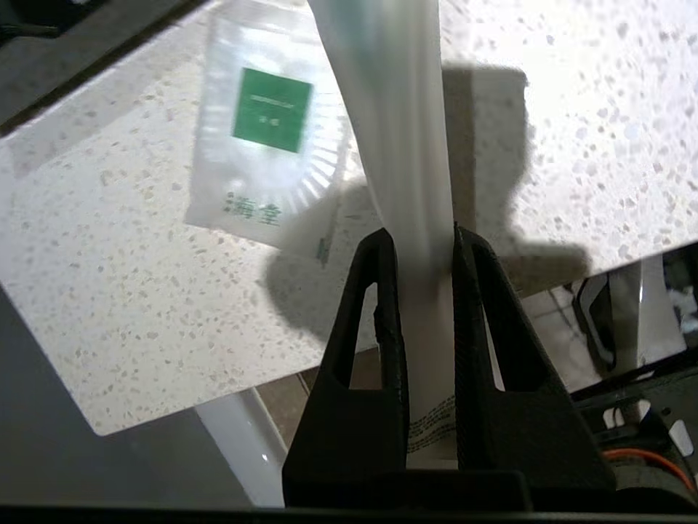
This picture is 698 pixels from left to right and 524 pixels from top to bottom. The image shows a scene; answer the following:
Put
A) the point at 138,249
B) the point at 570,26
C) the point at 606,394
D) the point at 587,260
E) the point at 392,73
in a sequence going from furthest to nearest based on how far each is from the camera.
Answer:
the point at 606,394, the point at 138,249, the point at 587,260, the point at 570,26, the point at 392,73

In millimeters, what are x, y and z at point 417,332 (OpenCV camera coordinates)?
(19, 19, 128)

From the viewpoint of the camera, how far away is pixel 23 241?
0.264 meters

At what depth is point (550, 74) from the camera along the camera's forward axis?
0.570 ft

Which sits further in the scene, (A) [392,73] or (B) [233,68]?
(B) [233,68]

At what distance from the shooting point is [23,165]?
24.9 cm

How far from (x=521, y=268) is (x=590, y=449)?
13.7 centimetres

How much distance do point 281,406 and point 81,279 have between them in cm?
37.1

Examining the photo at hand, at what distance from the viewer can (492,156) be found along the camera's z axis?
0.187 m

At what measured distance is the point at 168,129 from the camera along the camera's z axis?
22.2 centimetres

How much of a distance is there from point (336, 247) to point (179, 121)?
90mm

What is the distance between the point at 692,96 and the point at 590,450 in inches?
6.19

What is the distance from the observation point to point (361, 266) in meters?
0.120

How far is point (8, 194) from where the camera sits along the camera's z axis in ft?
0.844

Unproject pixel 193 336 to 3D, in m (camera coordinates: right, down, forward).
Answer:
(-0.080, 0.039, 0.253)

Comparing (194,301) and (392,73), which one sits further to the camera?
(194,301)

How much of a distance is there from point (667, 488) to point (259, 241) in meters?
0.305

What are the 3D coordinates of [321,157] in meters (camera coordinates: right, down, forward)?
(-0.011, -0.044, 0.203)

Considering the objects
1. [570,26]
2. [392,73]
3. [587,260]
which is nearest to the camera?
[392,73]

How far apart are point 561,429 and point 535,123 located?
5.50 inches

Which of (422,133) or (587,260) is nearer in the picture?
(422,133)

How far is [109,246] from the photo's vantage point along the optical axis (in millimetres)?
250

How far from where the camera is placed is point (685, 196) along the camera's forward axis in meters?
0.173
